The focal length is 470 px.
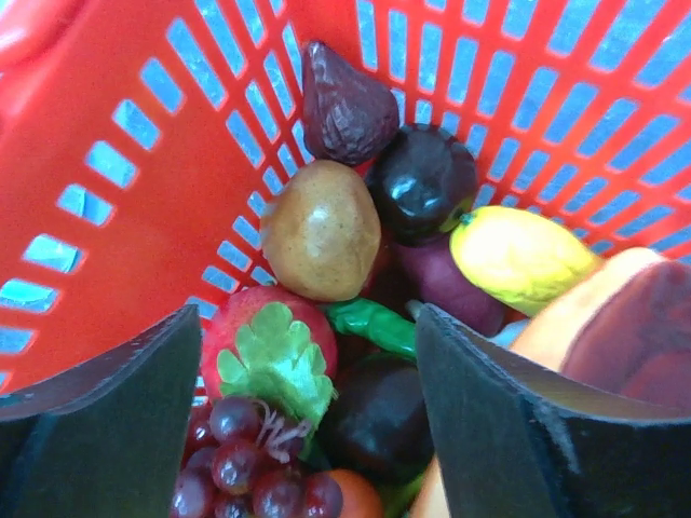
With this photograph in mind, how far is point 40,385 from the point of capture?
8.2cm

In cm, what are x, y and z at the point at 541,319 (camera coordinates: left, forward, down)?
(-8.7, 21.3, 2.7)

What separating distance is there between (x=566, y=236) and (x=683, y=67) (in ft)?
0.343

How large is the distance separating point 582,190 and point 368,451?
161 millimetres

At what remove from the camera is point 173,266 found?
0.656ft

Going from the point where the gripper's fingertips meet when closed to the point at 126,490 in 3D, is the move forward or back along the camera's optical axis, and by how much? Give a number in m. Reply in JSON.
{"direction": "back", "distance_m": 0.062}

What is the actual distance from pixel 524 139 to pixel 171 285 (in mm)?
176

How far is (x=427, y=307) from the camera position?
14.4cm

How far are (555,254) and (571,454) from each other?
0.627 feet

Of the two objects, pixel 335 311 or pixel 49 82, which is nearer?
pixel 49 82

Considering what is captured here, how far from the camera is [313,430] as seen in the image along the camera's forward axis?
0.201m

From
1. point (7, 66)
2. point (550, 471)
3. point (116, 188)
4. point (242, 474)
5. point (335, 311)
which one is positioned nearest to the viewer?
point (550, 471)

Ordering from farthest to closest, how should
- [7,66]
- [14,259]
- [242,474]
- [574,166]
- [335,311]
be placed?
[335,311] > [574,166] > [242,474] > [14,259] > [7,66]

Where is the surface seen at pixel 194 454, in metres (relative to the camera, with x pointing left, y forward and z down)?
(0.063, 0.191, 0.082)

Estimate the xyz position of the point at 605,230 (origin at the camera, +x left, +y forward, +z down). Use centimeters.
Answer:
(-13.5, 25.2, -1.5)

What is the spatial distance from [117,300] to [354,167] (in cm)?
13.3

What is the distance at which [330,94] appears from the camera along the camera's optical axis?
0.694ft

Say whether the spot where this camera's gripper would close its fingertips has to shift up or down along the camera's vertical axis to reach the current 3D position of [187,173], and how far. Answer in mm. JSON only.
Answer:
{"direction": "up", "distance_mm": 51}

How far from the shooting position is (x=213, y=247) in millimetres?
222

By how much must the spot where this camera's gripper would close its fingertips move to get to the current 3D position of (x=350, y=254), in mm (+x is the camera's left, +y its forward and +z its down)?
(-14, 63, -19)

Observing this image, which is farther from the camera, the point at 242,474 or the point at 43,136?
the point at 242,474

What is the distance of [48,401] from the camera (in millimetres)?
70

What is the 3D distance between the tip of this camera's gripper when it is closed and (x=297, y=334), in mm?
71

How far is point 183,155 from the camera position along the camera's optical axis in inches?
6.81

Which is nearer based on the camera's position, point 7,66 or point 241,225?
point 7,66

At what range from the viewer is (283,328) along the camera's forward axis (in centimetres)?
22.2
